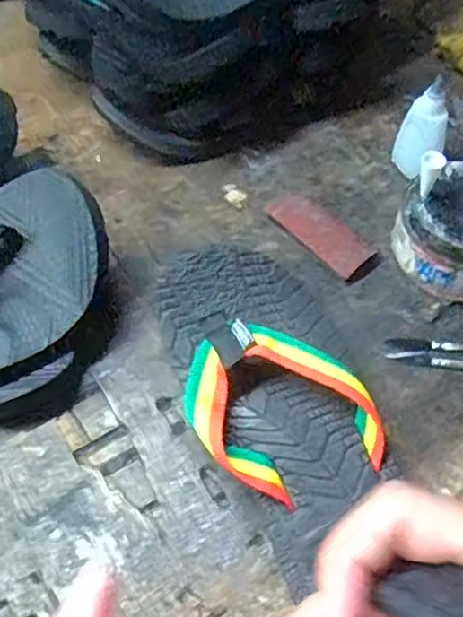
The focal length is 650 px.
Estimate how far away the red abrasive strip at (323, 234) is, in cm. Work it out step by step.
Opposite edges: (280, 198), (368, 273)
Physical size ≈ 9.3 cm
Size in the image = sqrt((368 - 280)^2 + (273 - 198)^2) = 116 px
Distance from the camera = focal length * physical size / size in the image = 650 * 9.3 / 116 = 52.1 cm
